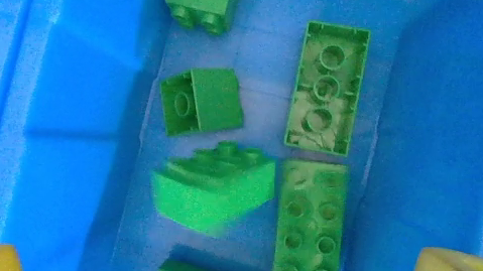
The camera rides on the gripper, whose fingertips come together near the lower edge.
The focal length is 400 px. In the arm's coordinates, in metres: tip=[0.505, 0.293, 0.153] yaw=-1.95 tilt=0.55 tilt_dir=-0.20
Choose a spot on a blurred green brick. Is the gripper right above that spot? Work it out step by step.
Blurred green brick: pixel (214, 185)
Where the gripper would land: (241, 201)
Error right in the image ≈ -0.007 m
Error up in the image ≈ 0.014 m
Image right, in the arm's axes = (cos(yaw), sin(yaw)) = (cos(-1.95), sin(-1.95)) = (-0.370, -0.929)
Image up, in the arm's axes = (-sin(yaw), cos(yaw)) = (0.929, -0.370)
Move = error right × image right + error up × image up = -0.007 × (-0.370, -0.929) + 0.014 × (0.929, -0.370) = (0.016, 0.001) m
Goal = tip + move = (0.505, 0.293) + (0.016, 0.001) = (0.521, 0.294) m
Distance to move = √(0.016² + 0.001²) = 0.016 m
Lined up (within 0.02 m)? 0.016 < 0.02, so yes
